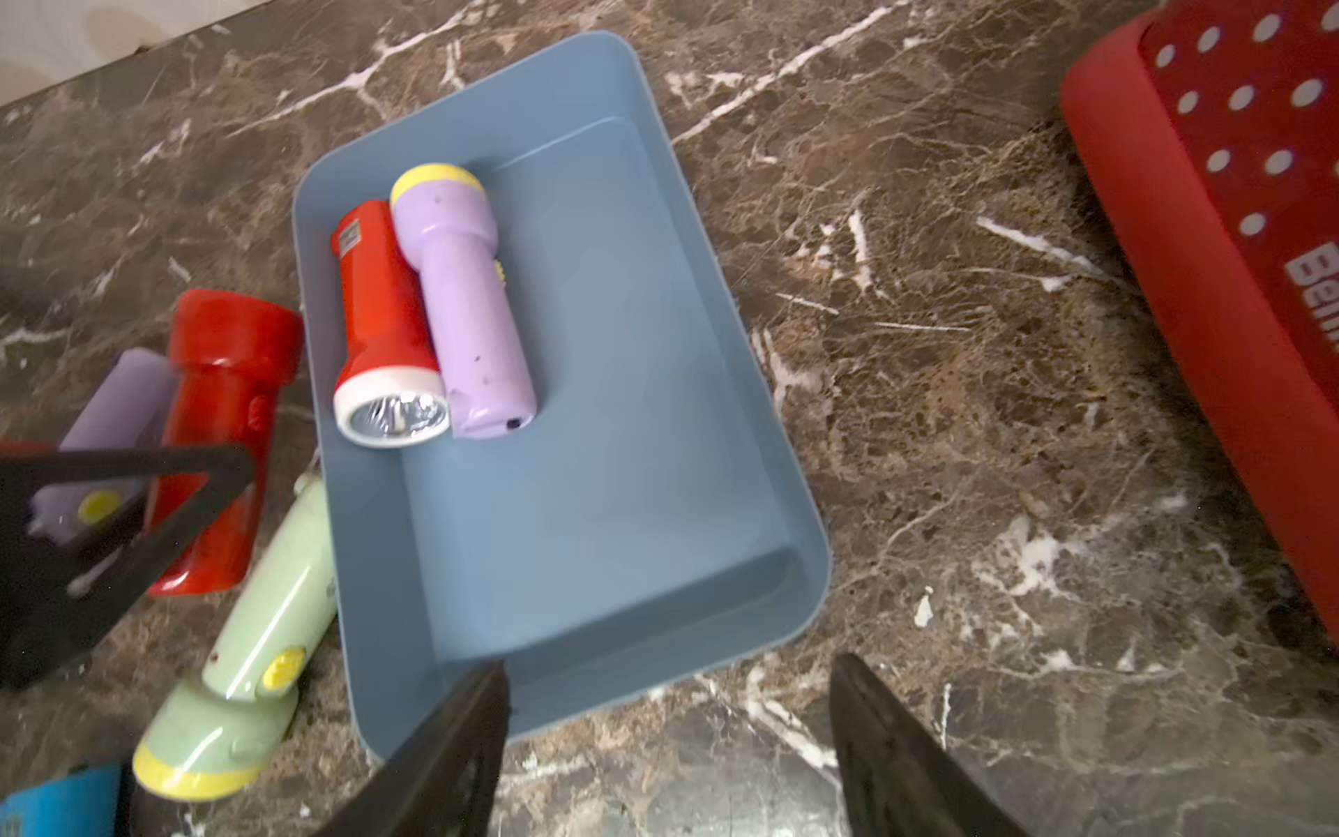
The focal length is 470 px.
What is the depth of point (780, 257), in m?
0.231
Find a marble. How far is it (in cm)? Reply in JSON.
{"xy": [1067, 597], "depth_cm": 18.1}
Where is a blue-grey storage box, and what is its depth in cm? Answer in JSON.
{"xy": [607, 547], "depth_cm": 21.3}
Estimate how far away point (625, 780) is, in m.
0.194
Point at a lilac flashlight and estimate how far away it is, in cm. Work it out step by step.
Pixel: (439, 201)
Endpoints: (427, 165), (505, 434)
Span in pixels = √((505 − 427)² + (434 − 165)²) = 280 px
Real span ≈ 12.4 cm
Distance from the camera = focal length × real span ÷ span in pixels = 470 × 12.4 ÷ 280 = 20.8 cm
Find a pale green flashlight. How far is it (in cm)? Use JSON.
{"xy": [211, 739], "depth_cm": 18.4}
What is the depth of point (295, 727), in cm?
22.1
